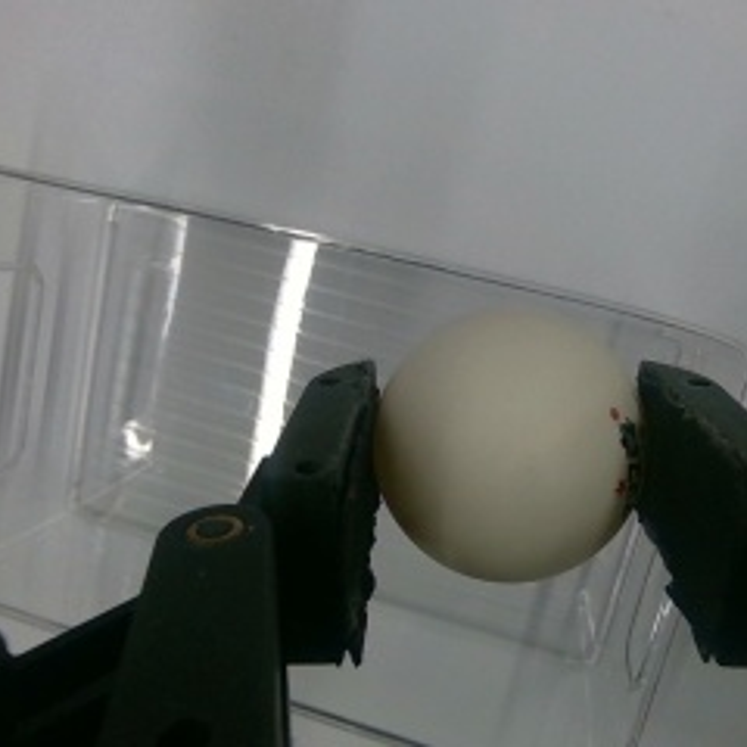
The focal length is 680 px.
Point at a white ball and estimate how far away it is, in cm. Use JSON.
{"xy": [508, 412], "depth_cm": 7.8}
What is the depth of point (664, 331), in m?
0.273
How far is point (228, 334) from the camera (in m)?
0.299
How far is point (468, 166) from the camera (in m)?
0.272
